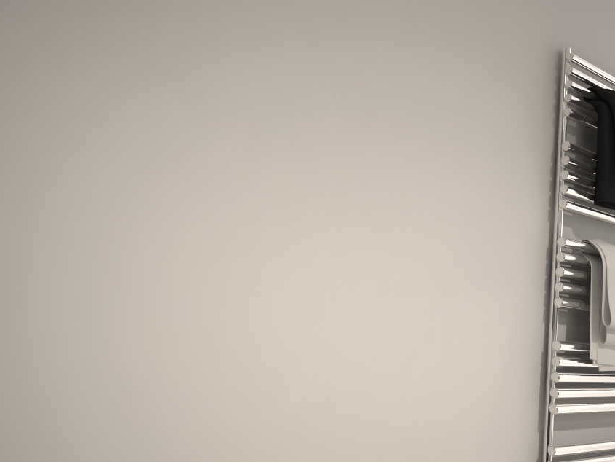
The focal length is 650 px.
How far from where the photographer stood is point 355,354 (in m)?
1.15

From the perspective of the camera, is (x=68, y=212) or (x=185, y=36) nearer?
(x=68, y=212)

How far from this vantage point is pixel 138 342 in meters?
0.91

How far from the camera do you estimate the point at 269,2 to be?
105cm

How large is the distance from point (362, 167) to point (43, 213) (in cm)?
56

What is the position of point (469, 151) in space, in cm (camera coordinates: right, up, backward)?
(34, 17, -135)

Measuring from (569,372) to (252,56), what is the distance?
3.38 ft

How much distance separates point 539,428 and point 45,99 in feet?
4.09

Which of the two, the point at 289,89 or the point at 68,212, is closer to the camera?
the point at 68,212

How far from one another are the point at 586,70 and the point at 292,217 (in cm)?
96

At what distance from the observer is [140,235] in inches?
35.7

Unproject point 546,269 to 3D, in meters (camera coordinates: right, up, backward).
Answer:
(0.56, -0.09, -1.52)

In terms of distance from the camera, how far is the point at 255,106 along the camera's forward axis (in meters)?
1.03

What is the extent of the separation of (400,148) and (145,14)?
54 cm

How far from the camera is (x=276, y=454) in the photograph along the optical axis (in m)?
1.04

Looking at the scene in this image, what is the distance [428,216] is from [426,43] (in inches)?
13.7

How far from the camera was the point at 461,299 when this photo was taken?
1328 millimetres

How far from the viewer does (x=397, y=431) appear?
1210mm

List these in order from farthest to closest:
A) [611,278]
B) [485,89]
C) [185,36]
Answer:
[611,278], [485,89], [185,36]

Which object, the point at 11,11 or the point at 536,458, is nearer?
the point at 11,11

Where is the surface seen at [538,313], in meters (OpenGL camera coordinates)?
(0.53, -0.19, -1.49)

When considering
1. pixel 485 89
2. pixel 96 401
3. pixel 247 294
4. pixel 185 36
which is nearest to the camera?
pixel 96 401

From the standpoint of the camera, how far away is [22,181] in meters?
0.81
